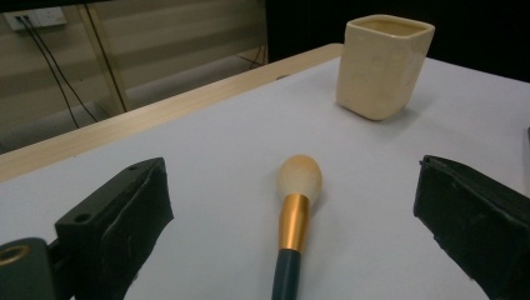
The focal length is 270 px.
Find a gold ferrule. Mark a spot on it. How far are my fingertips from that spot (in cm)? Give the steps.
Where the fingertips would meet: at (288, 168), depth ≈ 11.4 cm
Gold ferrule: at (295, 210), depth ≈ 20.7 cm
Forward = object depth - fingertip depth = 20.7 - 11.4 = 9.3 cm
Right of the fingertips ≈ 1.3 cm
Down from the fingertips ≈ 3.8 cm
Distance = sqrt(forward^2 + right^2 + down^2) = sqrt(9.3^2 + 1.3^2 + 3.8^2) = 10.1 cm
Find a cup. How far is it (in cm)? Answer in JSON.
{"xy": [386, 40], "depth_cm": 28.7}
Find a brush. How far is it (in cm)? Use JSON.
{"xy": [299, 179], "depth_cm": 22.4}
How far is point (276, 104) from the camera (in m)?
0.386
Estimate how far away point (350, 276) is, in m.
0.193
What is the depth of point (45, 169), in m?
0.280
